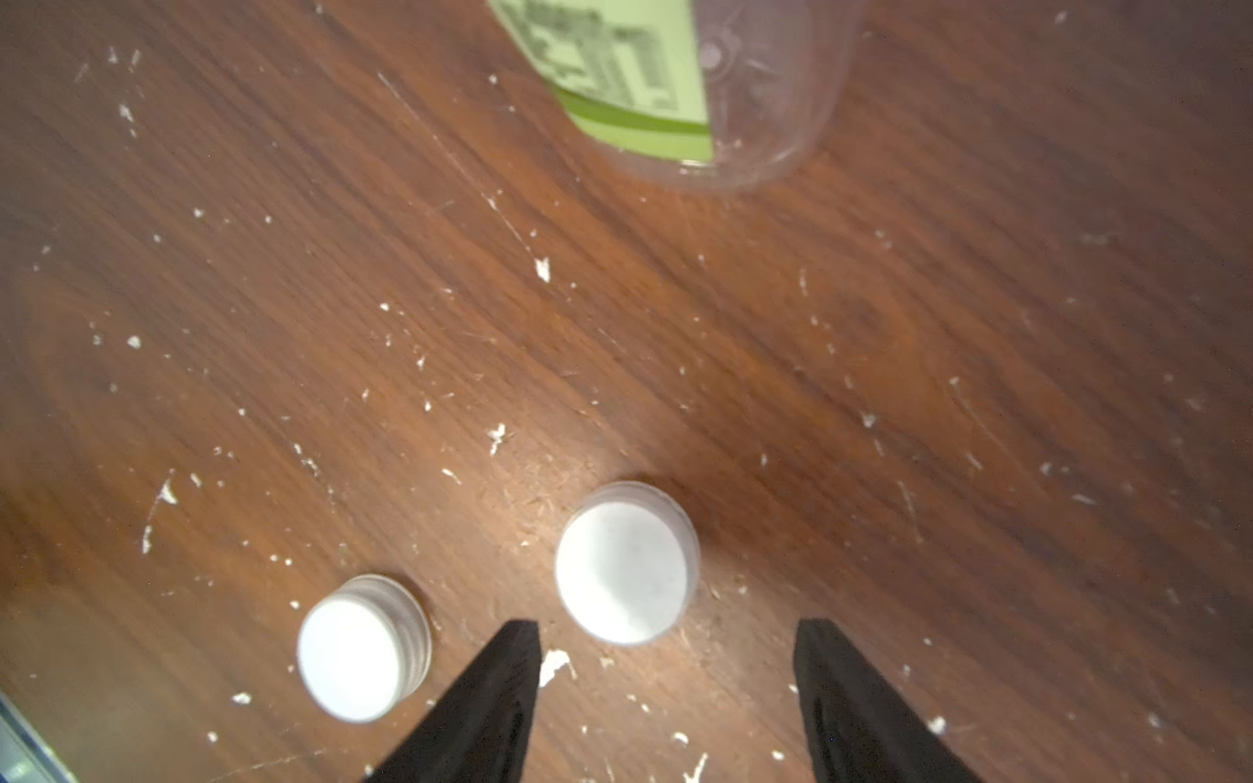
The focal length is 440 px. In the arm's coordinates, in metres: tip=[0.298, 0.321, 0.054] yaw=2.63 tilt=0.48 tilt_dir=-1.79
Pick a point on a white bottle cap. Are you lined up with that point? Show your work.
White bottle cap: at (628, 550)
Where the gripper would land: (662, 599)
Gap right in the picture ≈ -0.009 m
Gap up in the picture ≈ 0.012 m
Picture right, in the arm's axes = (cos(yaw), sin(yaw)) = (cos(2.63), sin(2.63)) = (-0.872, 0.490)
Picture up, in the arm's axes = (-sin(yaw), cos(yaw)) = (-0.490, -0.872)
Move = gap right * picture right + gap up * picture up = -0.009 * (-0.872, 0.490) + 0.012 * (-0.490, -0.872) = (0.002, -0.015) m
Goal = tip + move = (0.298, 0.321) + (0.002, -0.015) = (0.300, 0.306) m
Distance to move = sqrt(0.002^2 + (-0.015)^2) = 0.015 m
Lined up (within 0.02 m)? 0.015 < 0.02, so yes
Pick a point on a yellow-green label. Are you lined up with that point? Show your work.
Yellow-green label: at (611, 53)
Where the gripper would land: (662, 599)
Gap right in the picture ≈ -0.002 m
Gap up in the picture ≈ 0.100 m
Picture right, in the arm's axes = (cos(yaw), sin(yaw)) = (cos(2.63), sin(2.63)) = (-0.872, 0.490)
Picture up, in the arm's axes = (-sin(yaw), cos(yaw)) = (-0.490, -0.872)
Move = gap right * picture right + gap up * picture up = -0.002 * (-0.872, 0.490) + 0.100 * (-0.490, -0.872) = (-0.047, -0.088) m
Goal = tip + move = (0.298, 0.321) + (-0.047, -0.088) = (0.251, 0.233) m
Distance to move = sqrt((-0.047)^2 + (-0.088)^2) = 0.100 m
Lined up (within 0.02 m)? 0.100 >= 0.02, so no
